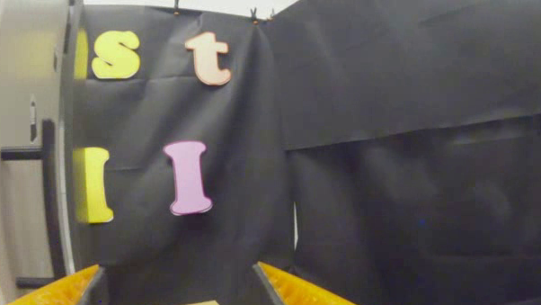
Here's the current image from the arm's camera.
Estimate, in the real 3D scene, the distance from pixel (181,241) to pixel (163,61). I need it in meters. approximately 0.764 meters
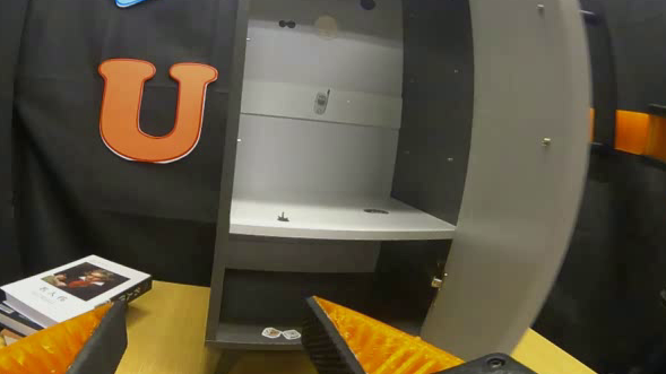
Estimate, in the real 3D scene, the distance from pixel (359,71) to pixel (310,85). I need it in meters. approximately 0.106 meters
